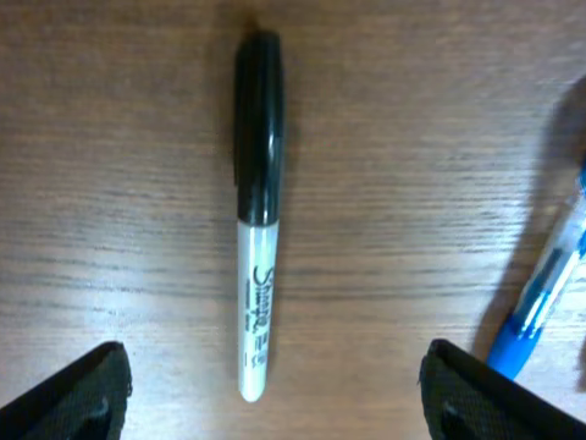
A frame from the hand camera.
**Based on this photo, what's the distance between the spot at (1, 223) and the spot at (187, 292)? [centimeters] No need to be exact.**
6 centimeters

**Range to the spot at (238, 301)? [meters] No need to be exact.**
0.13 meters

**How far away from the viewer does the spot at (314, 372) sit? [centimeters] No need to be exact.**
16 centimeters

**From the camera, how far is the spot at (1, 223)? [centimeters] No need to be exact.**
13 centimeters

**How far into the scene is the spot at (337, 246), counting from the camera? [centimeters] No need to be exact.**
13 centimeters

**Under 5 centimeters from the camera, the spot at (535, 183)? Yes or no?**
no

